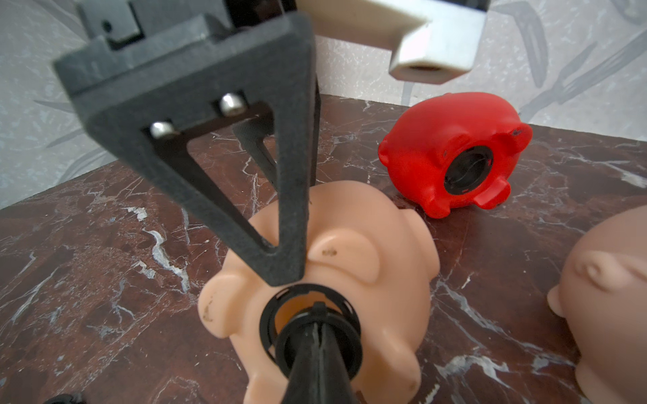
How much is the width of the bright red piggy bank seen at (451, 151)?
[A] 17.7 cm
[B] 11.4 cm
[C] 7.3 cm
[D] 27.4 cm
B
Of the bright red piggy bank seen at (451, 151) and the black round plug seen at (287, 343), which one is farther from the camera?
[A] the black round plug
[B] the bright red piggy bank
B
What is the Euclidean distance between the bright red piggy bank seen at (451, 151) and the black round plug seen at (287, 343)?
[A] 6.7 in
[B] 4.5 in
A
